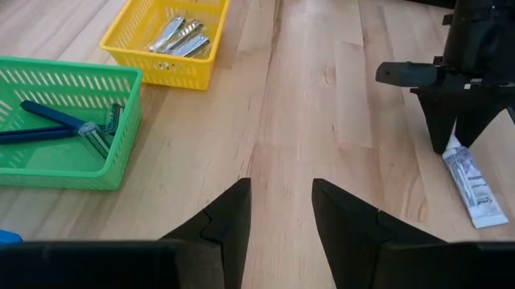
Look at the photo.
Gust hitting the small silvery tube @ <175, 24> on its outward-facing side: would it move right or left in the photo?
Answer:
Right
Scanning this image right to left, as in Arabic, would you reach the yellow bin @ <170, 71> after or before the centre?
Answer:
After
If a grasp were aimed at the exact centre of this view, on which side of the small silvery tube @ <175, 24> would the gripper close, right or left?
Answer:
Right
